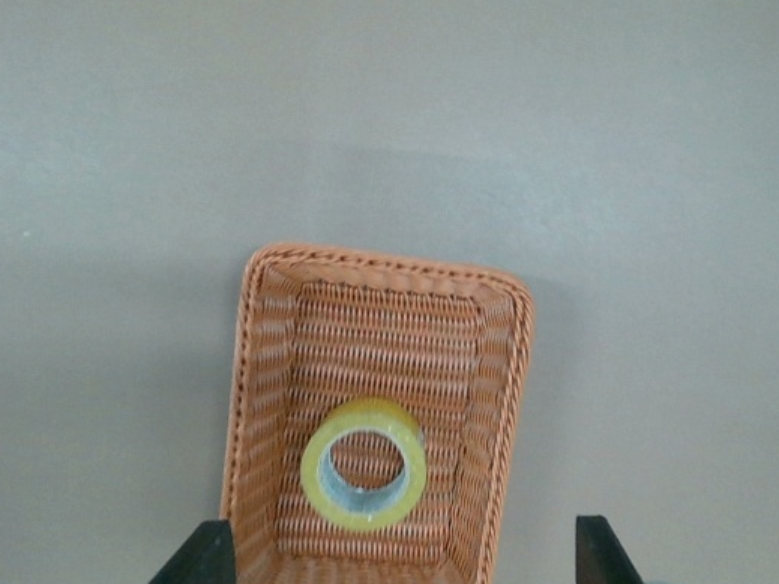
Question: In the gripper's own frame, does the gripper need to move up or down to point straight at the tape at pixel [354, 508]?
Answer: Move down.

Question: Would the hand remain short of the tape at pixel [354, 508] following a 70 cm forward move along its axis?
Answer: No

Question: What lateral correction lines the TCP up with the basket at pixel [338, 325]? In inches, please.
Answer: Best guess: 3.2 in to the left.

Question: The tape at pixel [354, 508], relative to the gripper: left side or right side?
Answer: Should be left.

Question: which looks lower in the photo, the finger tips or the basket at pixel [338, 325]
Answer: In the photo, the finger tips appear lower than the basket at pixel [338, 325].

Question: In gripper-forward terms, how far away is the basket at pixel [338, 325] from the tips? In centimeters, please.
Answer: 37.7 cm.

